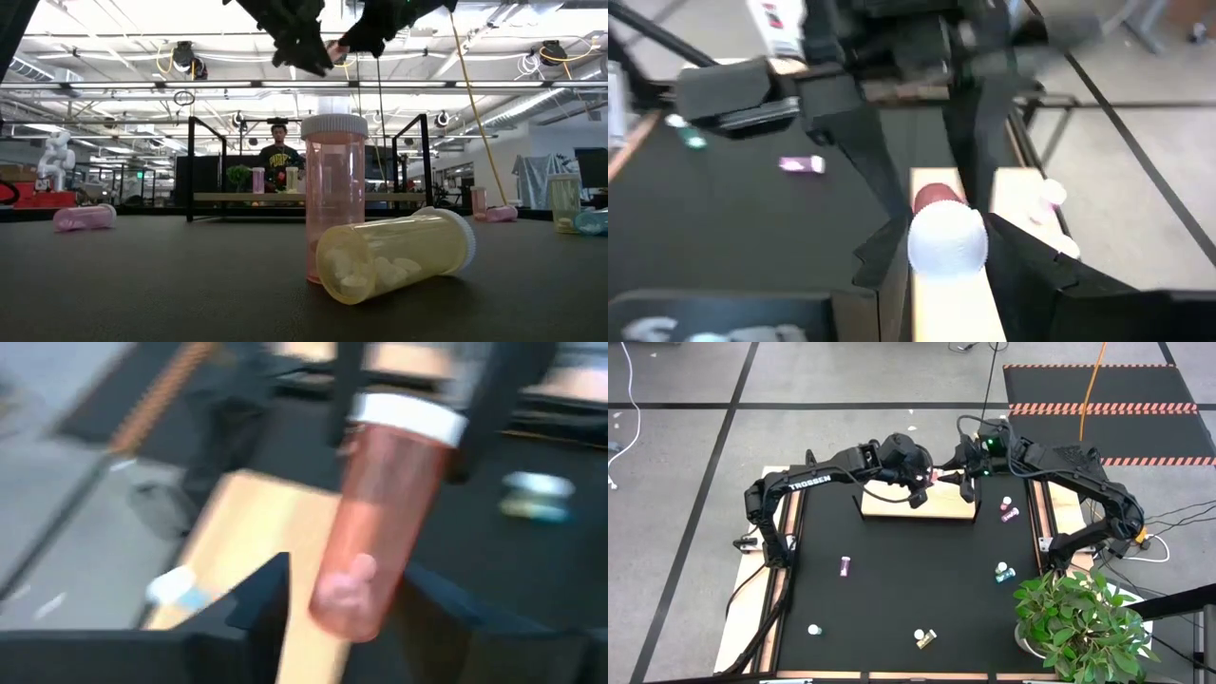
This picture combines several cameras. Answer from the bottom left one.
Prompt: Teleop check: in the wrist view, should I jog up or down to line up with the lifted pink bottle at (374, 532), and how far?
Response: It's 2.5 centimeters up.

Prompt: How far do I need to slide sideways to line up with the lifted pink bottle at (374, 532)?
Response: 0.7 centimeters right to line up with the lifted pink bottle at (374, 532).

